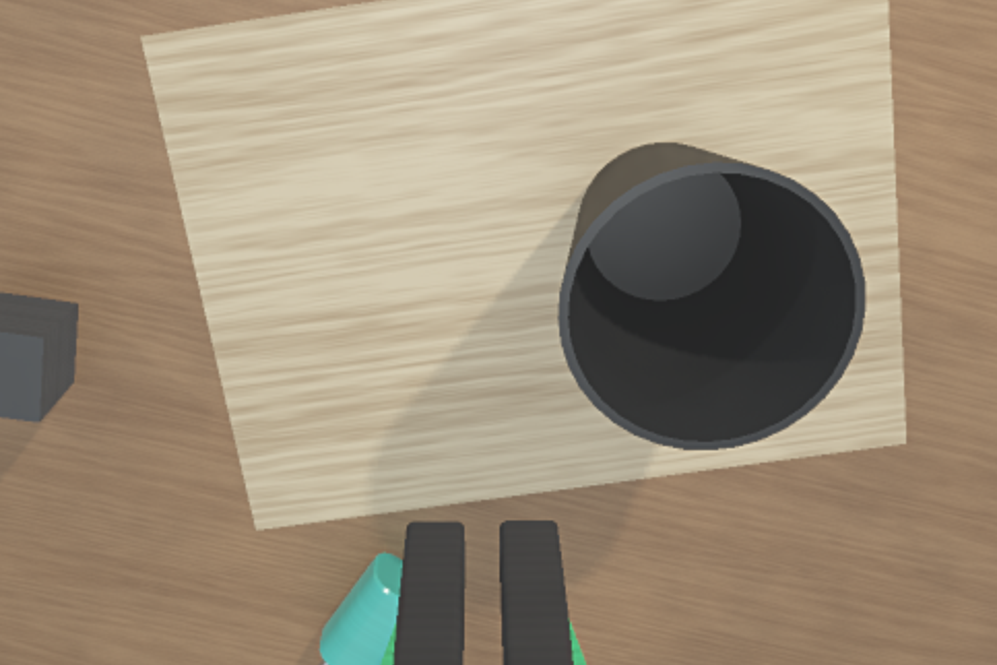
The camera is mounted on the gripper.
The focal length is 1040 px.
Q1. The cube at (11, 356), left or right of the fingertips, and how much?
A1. 16.5cm to the left

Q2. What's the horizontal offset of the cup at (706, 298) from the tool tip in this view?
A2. 8.4cm to the right

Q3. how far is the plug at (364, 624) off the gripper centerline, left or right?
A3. 4.5cm to the left

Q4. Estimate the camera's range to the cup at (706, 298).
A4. approximately 38.4cm

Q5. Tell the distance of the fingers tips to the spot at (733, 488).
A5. approximately 29.2cm

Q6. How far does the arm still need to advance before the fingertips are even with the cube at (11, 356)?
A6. approximately 20.3cm

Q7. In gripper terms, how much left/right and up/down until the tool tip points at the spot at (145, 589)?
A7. 13.8cm to the left; 18.9cm down

